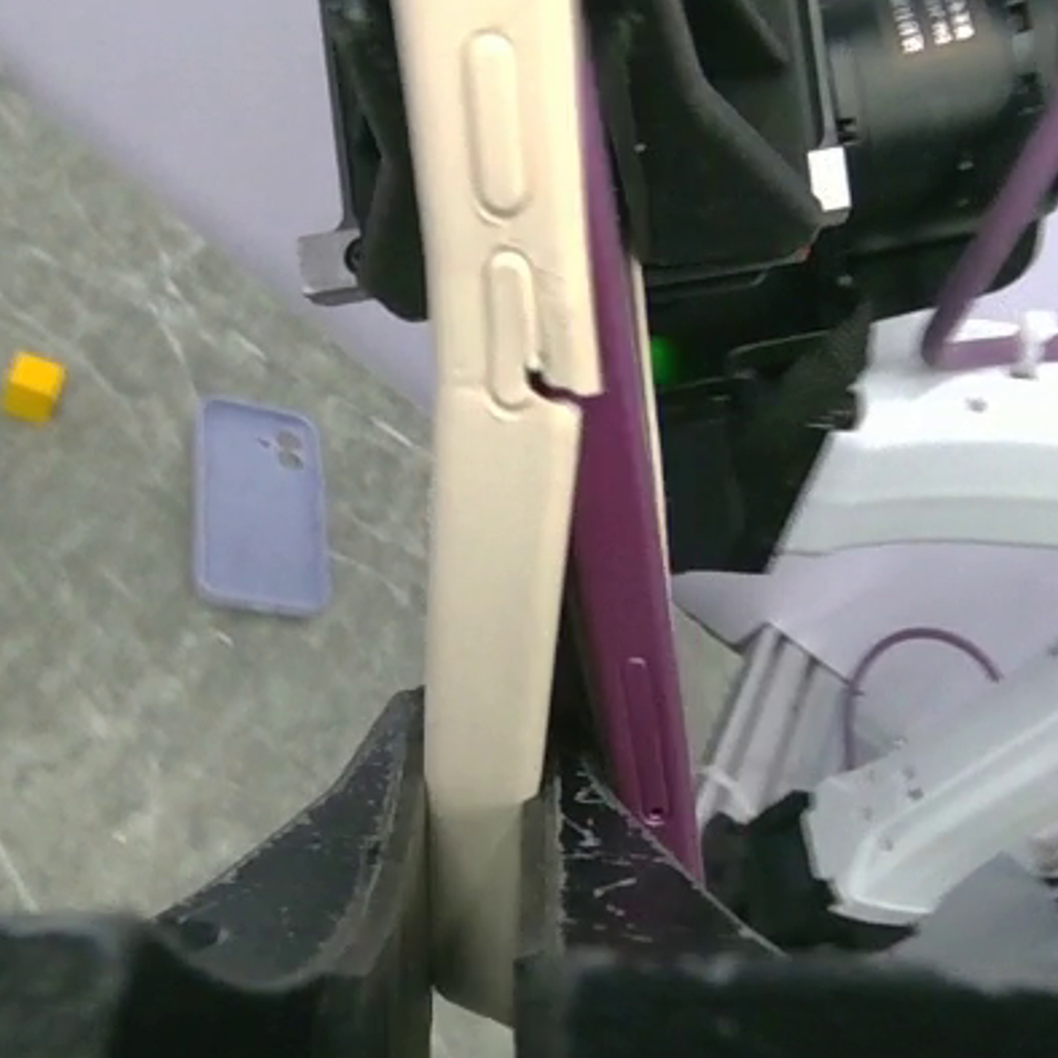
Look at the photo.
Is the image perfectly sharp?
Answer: No, it's somewhat soft and grainy.
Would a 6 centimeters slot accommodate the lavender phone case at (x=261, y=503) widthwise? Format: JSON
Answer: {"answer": false}
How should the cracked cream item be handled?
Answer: Grip it gently and avoid bending it, so the split in its edge doesn't spread.
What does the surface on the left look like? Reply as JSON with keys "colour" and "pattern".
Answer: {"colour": "grey-green", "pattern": "marbled"}
